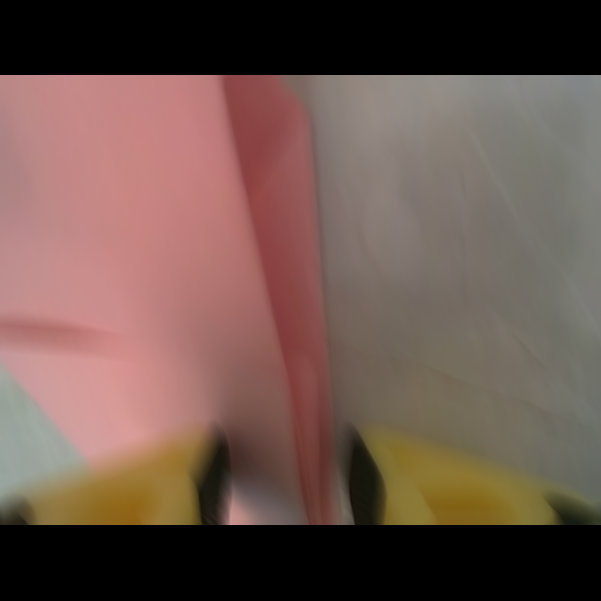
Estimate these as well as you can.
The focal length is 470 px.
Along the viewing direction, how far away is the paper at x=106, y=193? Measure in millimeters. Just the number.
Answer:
98
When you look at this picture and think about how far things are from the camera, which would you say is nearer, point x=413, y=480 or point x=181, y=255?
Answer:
point x=413, y=480
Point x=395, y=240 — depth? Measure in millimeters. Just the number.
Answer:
83
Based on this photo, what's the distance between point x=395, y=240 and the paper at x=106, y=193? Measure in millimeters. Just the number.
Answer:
61
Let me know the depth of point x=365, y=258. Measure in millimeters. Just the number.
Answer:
86
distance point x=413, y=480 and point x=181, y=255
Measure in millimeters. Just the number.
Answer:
60
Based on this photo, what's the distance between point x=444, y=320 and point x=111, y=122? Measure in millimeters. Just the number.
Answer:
76
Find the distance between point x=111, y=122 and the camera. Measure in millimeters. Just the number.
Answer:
93
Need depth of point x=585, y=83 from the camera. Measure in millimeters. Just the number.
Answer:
69
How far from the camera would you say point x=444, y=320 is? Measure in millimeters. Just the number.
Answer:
84
